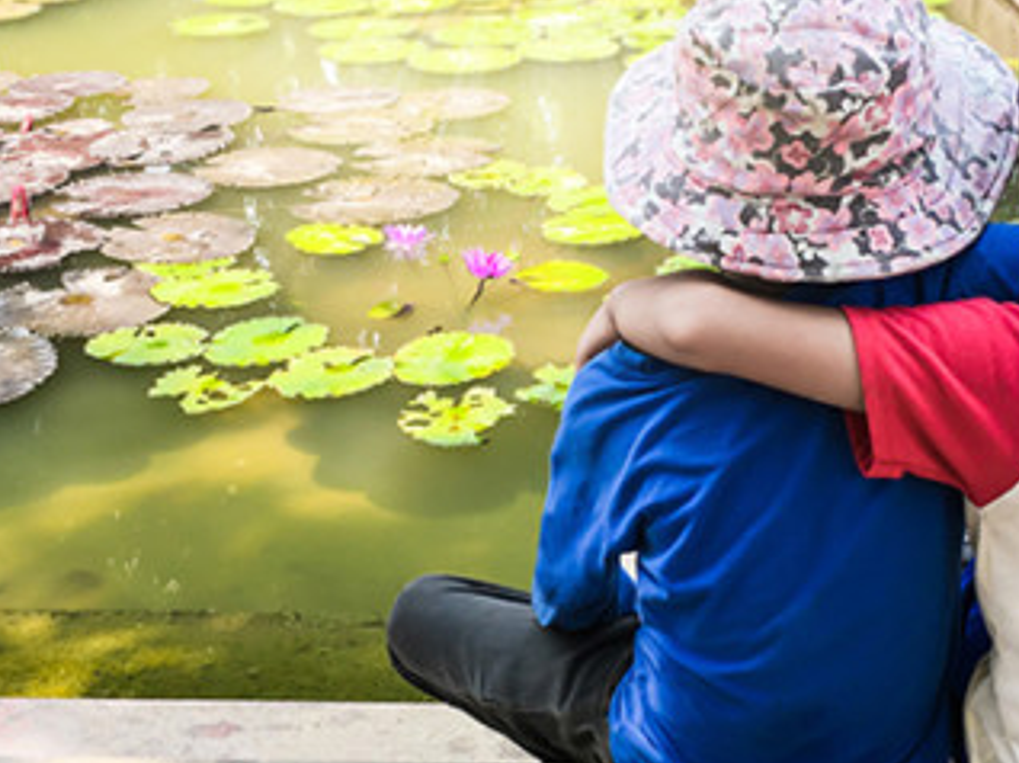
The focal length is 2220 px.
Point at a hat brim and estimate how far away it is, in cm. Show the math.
Position in the image: (818, 222)
Edge pixels: (607, 193), (1010, 168)
Apparent size = √((1010 - 607)² + (193 - 168)²) = 404 px
True size ≈ 28.1 cm
Depth = focal length · true size / apparent size = 2220 · 28.1 / 404 = 154.4 cm
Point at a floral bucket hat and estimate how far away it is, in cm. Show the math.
Position in the image: (812, 120)
Edge pixels: (607, 142), (1014, 97)
Apparent size = √((1014 - 607)² + (142 - 97)²) = 409 px
True size ≈ 27.9 cm
Depth = focal length · true size / apparent size = 2220 · 27.9 / 409 = 151.4 cm
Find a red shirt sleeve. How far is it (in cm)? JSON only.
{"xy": [969, 389], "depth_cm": 149.1}
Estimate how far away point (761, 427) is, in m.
1.572
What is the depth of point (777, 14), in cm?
147.1
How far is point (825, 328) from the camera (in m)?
1.503
